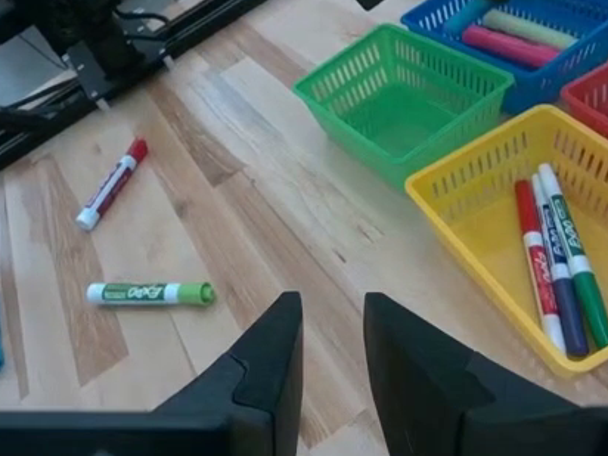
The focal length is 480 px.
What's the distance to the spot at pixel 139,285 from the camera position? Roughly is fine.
40cm
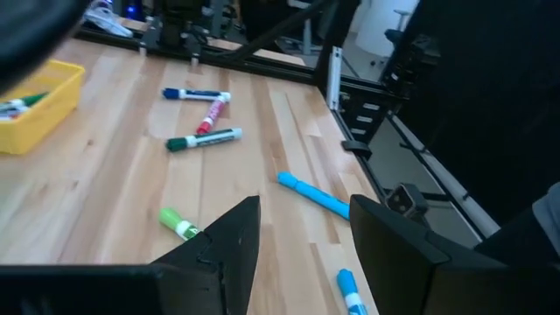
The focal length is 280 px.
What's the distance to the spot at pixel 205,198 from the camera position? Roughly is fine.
36cm
